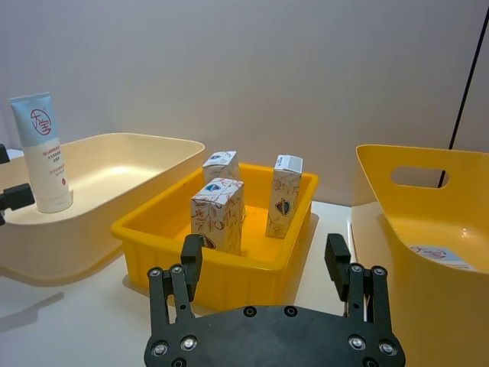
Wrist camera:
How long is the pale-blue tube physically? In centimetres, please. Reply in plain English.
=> It's 17.5 cm long.
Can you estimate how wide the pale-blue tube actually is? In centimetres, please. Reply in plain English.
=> Just about 5.0 cm.
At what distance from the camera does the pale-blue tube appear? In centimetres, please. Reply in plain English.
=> It's roughly 42.7 cm from the lens.
